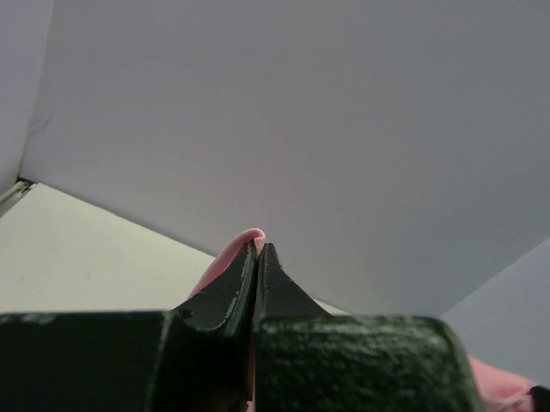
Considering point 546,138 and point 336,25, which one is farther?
point 546,138

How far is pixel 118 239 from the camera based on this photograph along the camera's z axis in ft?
2.463

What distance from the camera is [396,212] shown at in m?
0.802

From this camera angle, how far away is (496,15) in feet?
1.783

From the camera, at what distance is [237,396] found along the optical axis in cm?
7.4

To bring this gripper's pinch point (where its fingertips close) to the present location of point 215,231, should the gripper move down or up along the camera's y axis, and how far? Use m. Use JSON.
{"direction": "down", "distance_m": 0.036}

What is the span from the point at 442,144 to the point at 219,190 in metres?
0.485

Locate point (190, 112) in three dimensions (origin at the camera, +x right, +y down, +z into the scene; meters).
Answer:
(-0.162, -0.189, 0.658)

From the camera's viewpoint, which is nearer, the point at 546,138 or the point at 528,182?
the point at 546,138

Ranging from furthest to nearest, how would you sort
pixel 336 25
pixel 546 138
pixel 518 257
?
pixel 518 257 > pixel 546 138 > pixel 336 25

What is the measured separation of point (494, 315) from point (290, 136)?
743mm

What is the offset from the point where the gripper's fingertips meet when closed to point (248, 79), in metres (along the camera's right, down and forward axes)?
(-0.040, -0.256, 0.467)

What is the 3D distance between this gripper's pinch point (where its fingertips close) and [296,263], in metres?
0.777

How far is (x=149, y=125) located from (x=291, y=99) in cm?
28.9

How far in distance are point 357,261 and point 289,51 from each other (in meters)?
0.559

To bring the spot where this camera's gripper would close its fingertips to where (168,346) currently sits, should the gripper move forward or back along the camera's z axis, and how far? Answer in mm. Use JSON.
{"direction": "back", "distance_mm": 116}

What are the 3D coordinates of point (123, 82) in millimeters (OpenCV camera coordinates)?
(-279, -237, 624)

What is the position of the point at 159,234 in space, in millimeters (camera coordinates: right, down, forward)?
(-279, 61, 829)

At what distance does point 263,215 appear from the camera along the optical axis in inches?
32.01

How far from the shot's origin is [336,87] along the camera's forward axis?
0.623 m

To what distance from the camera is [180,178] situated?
0.750m

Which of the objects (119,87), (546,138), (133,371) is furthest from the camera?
(546,138)

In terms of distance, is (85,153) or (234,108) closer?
(234,108)

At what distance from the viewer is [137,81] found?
24.50 inches

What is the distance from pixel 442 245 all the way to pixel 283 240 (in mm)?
412

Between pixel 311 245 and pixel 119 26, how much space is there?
2.030 feet

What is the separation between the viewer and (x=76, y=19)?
1.840ft
